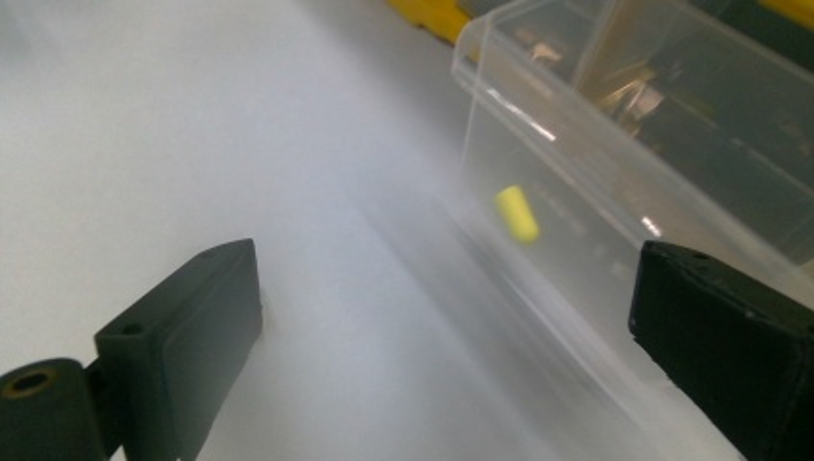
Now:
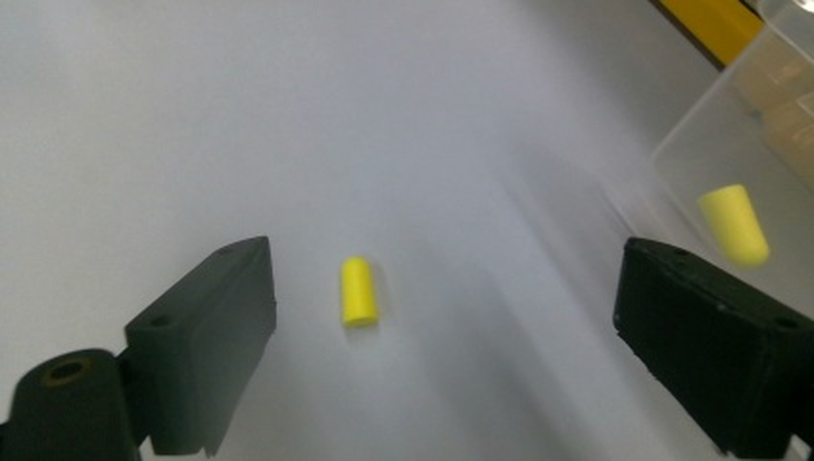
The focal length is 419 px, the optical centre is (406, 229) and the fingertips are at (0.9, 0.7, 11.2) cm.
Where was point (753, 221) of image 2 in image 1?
[527, 211]
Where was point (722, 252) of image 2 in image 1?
[514, 236]
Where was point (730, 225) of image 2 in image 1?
[511, 214]
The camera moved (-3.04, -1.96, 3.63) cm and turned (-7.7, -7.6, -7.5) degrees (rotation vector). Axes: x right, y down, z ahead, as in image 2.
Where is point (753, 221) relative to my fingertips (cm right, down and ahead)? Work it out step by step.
In image 1: (527, 211)
Lens distortion: small
With the camera's turn undone = (527, 211) rotated by (7.7, 7.6, 7.5) degrees = (597, 173)
Parallax in x = 597 - 753 = -156 px
Pixels from centre = 597 - 406 = 191 px
Depth = (focal length * move right - pixels from centre * move ahead) / parallax = (419 * (-3.04) - 191 * 3.63) / (-156) = (-1273.76 - 693.33) / (-156) = -1967.09 / (-156) = 12.6 cm
Right of the camera ~ 10.6 cm
Down from the camera ~ -0.2 cm
Offset = (right, down, depth) - fingertips = (10.6, -0.2, 12.6) - (0.9, 0.7, 11.2) = (9.7, -0.9, 1.4) cm
Between the fingers? no
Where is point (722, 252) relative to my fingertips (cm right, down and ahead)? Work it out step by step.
In image 1: (514, 236)
Lens distortion: small
With the camera's turn undone = (514, 236) rotated by (7.7, 7.6, 7.5) degrees = (578, 197)
Parallax in x = 578 - 722 = -144 px
Pixels from centre = 578 - 406 = 172 px
Depth = (focal length * move right - pixels from centre * move ahead) / parallax = (419 * (-3.04) - 172 * 3.63) / (-144) = (-1273.76 - 624.36) / (-144) = -1898.12 / (-144) = 13.2 cm
Right of the camera = (x - centre x) * depth / focal length = (722 - 406) * 13.2 / 419 = 10.0 cm
Down from the camera = (y - centre y) * depth / focal length = (252 - 229) * 13.2 / 419 = 0.7 cm
Offset = (right, down, depth) - fingertips = (10.0, 0.7, 13.2) - (0.9, 0.7, 11.2) = (9.1, 0.0, 2.0) cm
Between the fingers? no
